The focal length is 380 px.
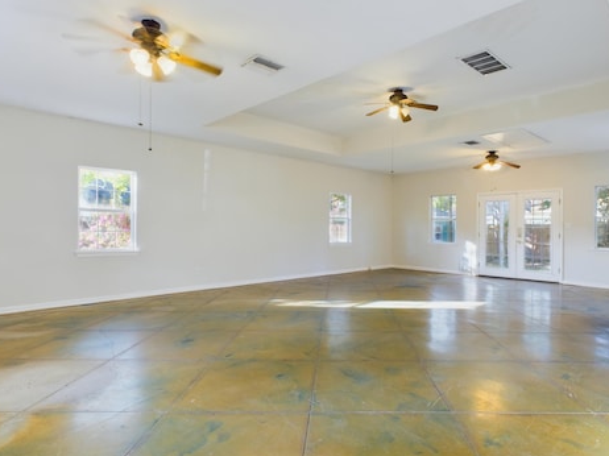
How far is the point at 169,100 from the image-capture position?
495 centimetres

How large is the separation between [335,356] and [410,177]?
7.61 meters

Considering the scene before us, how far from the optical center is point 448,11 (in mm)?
2566

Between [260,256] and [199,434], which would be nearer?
[199,434]

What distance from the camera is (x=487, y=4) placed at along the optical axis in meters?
2.45

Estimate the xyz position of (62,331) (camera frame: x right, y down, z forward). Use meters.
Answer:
(-2.71, 1.16, 4.65)

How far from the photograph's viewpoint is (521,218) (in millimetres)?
8164

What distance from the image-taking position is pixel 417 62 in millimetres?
4061

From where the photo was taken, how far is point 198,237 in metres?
7.16

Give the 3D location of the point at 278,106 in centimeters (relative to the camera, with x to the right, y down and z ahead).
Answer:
(-38, -194, 596)

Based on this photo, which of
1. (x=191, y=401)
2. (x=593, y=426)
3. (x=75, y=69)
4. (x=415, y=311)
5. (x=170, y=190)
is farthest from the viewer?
(x=170, y=190)

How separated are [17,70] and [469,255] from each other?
29.3 ft

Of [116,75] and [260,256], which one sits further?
[260,256]

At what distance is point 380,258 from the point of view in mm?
10447

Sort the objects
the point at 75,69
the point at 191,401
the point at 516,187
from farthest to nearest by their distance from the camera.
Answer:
1. the point at 516,187
2. the point at 75,69
3. the point at 191,401

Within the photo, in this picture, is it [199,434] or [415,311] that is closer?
[199,434]

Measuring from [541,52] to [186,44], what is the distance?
3544 mm

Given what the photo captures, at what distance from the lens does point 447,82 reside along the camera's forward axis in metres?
4.60

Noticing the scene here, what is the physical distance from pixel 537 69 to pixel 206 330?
493cm

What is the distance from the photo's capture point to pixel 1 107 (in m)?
5.41

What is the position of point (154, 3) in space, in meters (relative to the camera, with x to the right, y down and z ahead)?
(-1.06, -1.62, 2.77)

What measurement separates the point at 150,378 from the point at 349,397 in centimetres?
162

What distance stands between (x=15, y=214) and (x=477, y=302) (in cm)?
685
